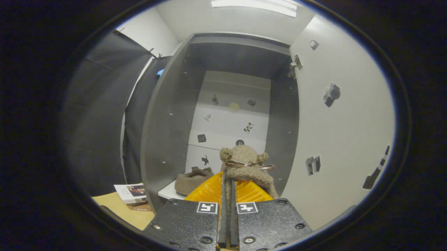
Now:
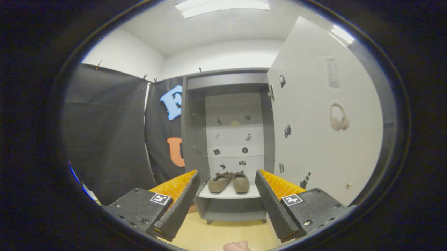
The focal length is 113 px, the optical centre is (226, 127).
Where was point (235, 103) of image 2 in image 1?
[240, 83]
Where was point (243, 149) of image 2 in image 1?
[238, 142]
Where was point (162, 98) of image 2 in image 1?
[159, 72]
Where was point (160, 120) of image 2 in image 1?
[149, 94]
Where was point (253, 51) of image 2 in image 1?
hidden
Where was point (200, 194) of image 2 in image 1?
[160, 191]
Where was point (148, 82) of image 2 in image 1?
[152, 56]
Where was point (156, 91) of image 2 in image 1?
[157, 65]
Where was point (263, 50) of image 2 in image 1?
hidden
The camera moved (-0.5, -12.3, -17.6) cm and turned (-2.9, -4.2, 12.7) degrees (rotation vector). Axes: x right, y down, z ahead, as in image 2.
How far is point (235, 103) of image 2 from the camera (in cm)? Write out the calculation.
In image 1: (240, 83)
Lens distortion: too large to triangulate
Depth by eye: about 68.1 cm
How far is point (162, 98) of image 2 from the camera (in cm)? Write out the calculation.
In image 1: (159, 72)
Lens distortion: too large to triangulate
Depth by eye: about 93.5 cm
